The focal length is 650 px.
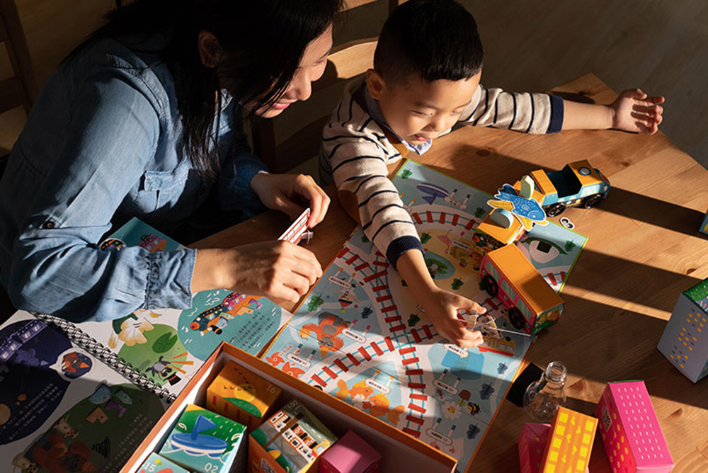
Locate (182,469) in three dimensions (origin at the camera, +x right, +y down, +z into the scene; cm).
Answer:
(-19, 26, 73)

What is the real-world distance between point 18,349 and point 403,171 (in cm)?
75

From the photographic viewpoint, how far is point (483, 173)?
4.28ft

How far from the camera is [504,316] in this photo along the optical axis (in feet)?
3.52

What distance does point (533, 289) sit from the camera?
104 cm

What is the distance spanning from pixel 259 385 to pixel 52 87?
0.61 m

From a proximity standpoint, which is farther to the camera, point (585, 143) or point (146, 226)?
point (585, 143)

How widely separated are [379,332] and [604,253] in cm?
46

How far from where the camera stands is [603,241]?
1.20 meters

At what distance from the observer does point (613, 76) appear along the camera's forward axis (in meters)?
2.77

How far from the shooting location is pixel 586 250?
1184 mm

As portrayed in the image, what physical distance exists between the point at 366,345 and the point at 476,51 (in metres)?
0.57

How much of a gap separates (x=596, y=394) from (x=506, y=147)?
0.57 m

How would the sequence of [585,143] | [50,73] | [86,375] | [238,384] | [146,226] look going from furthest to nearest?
[50,73], [585,143], [146,226], [86,375], [238,384]

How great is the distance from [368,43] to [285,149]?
0.30 metres

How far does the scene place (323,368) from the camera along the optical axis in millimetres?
992

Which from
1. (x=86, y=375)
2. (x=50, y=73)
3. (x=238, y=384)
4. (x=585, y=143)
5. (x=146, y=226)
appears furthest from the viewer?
(x=50, y=73)

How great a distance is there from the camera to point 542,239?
3.92 feet

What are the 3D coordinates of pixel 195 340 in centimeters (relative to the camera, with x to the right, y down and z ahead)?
(-25, 16, 101)

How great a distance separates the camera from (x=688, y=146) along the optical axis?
8.57 ft

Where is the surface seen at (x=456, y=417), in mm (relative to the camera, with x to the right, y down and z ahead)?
(150, 265, 947)

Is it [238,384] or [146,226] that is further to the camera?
[146,226]

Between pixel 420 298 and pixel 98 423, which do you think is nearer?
pixel 98 423
